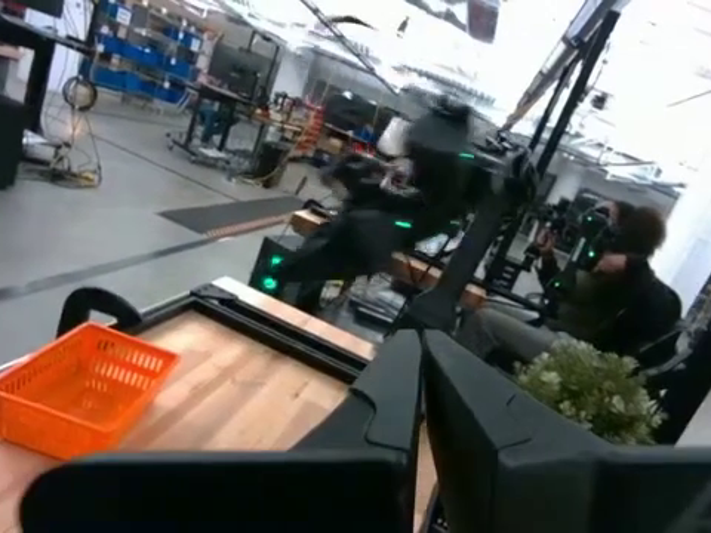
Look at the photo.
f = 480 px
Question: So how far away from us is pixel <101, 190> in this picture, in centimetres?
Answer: About 382.3 cm

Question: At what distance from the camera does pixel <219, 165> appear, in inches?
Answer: About 225.3 in

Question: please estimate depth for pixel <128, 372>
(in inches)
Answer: About 22.0 in

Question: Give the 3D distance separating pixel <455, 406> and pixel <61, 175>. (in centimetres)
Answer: About 435.0 cm

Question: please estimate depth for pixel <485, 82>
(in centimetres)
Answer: About 481.6 cm

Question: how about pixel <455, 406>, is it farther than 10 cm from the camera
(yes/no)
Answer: No

